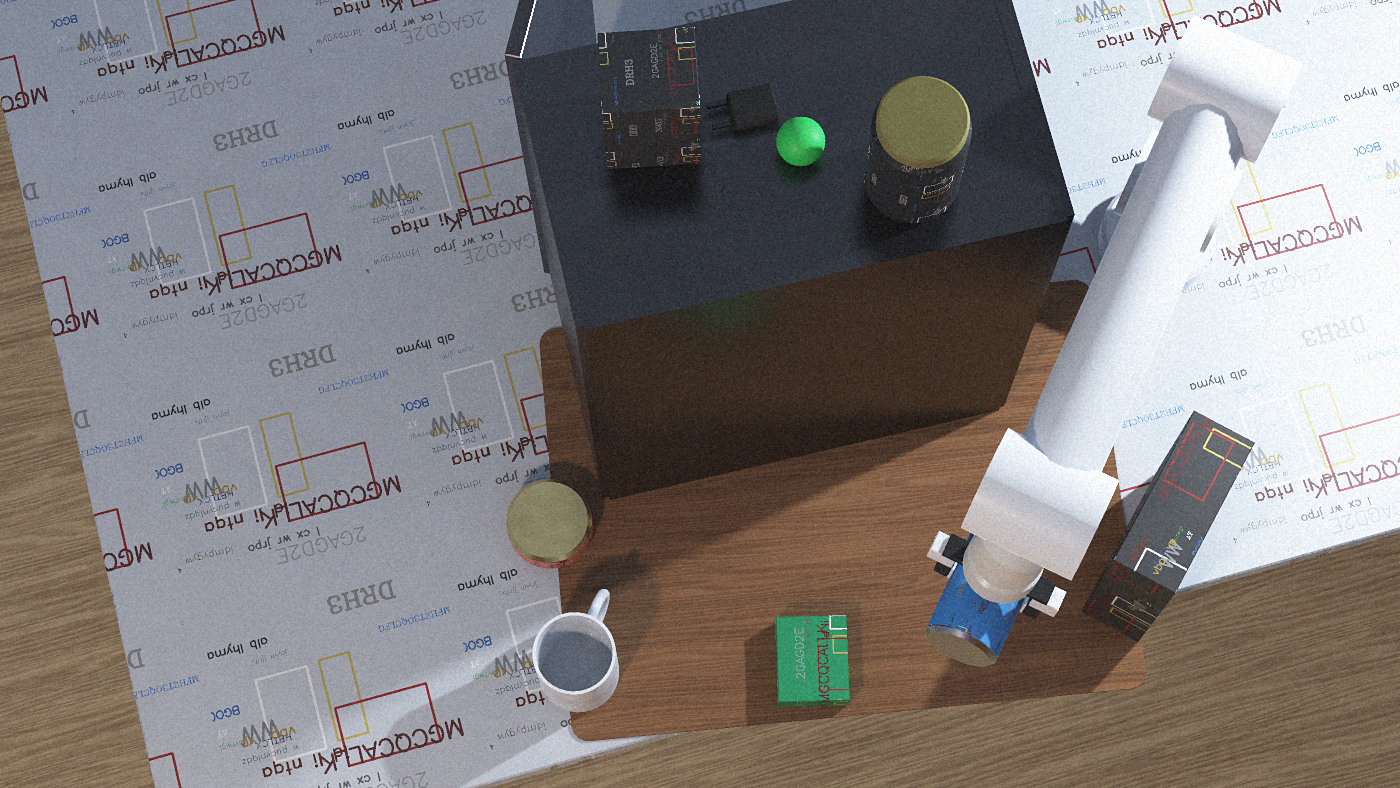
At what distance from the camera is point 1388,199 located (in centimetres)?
282.3

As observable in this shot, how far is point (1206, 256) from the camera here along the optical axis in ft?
9.086

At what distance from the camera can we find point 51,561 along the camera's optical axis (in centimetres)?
364.2

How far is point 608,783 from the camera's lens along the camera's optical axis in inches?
139.97

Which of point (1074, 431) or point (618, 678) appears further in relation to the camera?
point (618, 678)

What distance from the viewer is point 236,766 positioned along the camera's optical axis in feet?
8.737

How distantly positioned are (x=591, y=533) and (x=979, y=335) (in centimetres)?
46.7

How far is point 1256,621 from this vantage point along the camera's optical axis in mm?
3612

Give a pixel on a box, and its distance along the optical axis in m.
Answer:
(812, 661), 2.658 m

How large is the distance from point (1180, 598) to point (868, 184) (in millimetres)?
1568

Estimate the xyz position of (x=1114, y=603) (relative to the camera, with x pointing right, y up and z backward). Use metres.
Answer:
(0.396, -0.200, -2.610)

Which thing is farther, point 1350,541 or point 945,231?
point 1350,541

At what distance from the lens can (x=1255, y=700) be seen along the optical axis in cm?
358.2

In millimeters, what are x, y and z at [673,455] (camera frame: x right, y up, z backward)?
(-25, -59, -2629)

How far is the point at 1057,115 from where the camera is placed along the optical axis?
2.851 metres

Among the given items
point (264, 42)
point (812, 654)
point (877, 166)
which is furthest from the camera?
point (264, 42)

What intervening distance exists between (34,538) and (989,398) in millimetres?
1521

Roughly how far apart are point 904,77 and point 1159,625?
1.532 meters
